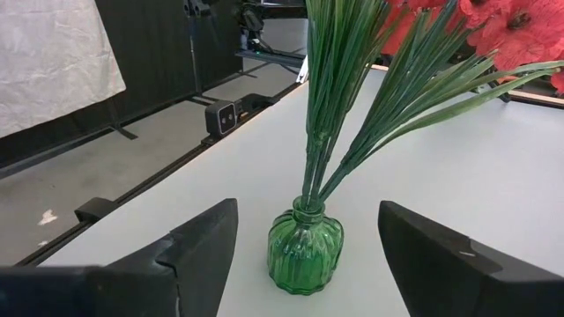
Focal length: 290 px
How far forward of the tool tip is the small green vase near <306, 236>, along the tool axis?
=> 97 mm.
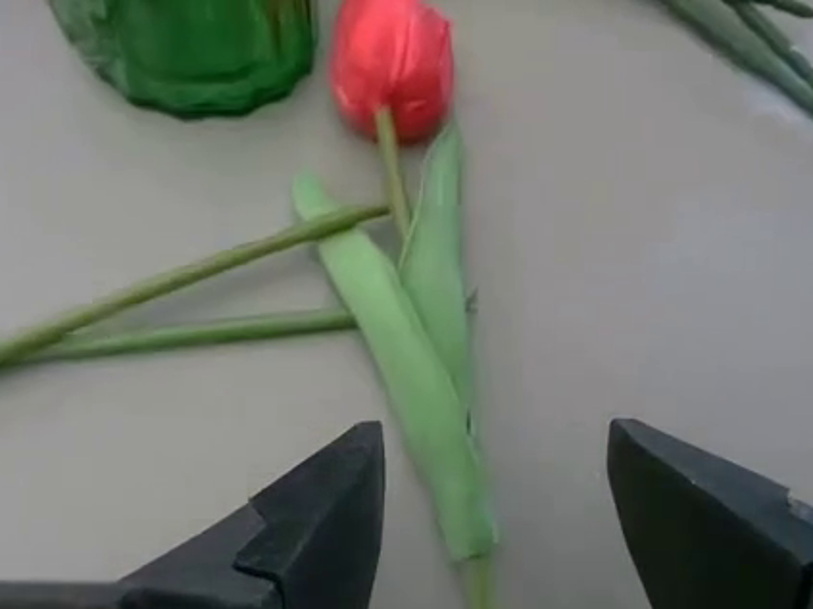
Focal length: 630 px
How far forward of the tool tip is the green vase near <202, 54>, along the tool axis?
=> 69 mm.
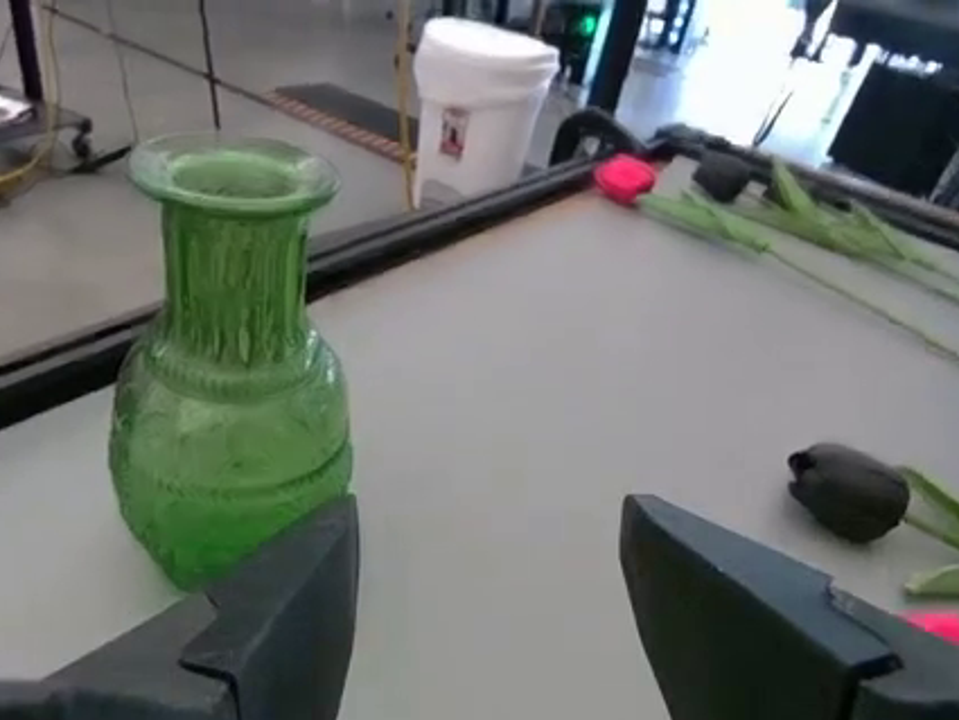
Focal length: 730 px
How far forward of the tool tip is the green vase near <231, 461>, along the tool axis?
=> 82 mm.
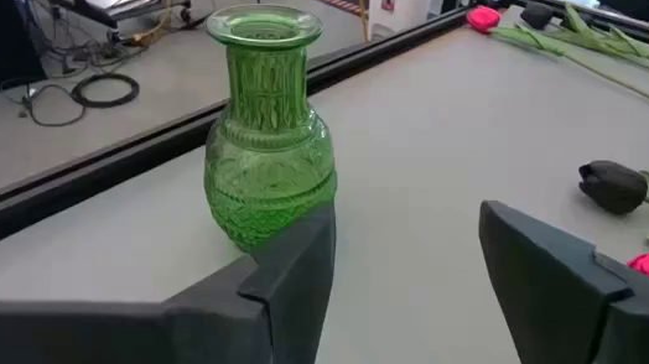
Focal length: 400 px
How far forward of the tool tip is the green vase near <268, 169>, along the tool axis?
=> 83 mm.
